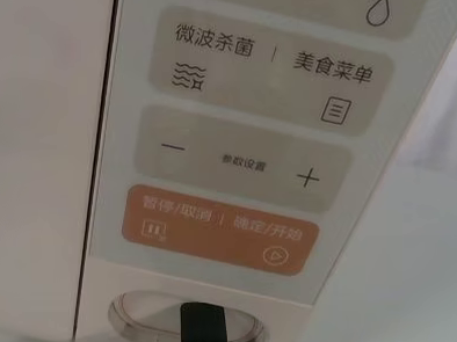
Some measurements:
The button at (191, 148) lies at roughly 0.126 meters from the camera.
End to end, the button at (191, 148) spans about 0.058 meters.
